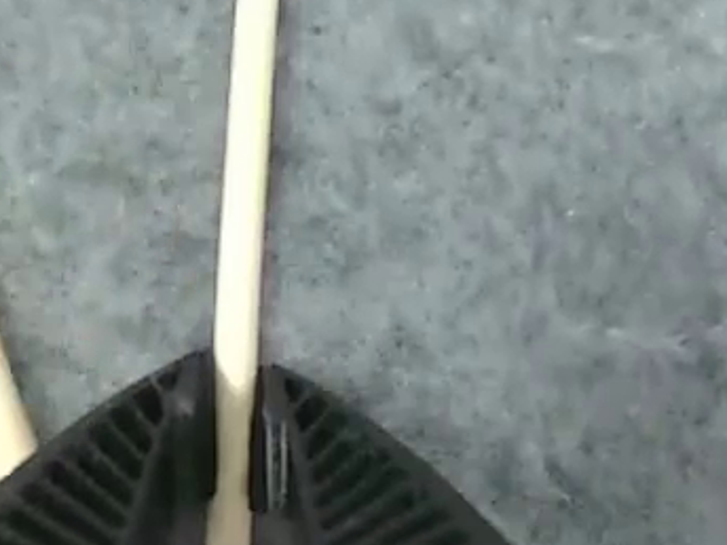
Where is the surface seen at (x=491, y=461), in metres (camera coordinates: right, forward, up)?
(0.017, 0.129, -0.025)

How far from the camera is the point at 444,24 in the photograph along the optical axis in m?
0.136

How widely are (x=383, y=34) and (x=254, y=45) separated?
0.75 inches

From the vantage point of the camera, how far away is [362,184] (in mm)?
130

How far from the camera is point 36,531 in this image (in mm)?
93

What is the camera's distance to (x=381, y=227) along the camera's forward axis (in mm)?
130

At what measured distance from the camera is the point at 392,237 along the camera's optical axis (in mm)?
130

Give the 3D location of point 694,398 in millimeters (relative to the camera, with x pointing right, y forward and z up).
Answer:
(46, 136, -17)

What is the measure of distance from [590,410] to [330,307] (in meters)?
0.038

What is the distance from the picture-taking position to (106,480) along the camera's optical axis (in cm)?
10.0

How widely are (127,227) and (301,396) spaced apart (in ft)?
0.107

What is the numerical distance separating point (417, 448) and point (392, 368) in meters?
0.011

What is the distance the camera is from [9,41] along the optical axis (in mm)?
122

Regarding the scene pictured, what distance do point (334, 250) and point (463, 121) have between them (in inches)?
1.04

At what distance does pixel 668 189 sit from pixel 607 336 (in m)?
0.024

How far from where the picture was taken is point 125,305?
0.120 metres

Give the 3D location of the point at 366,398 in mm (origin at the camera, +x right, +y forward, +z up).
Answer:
(0, 126, -16)

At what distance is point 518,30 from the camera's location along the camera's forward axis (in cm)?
13.8
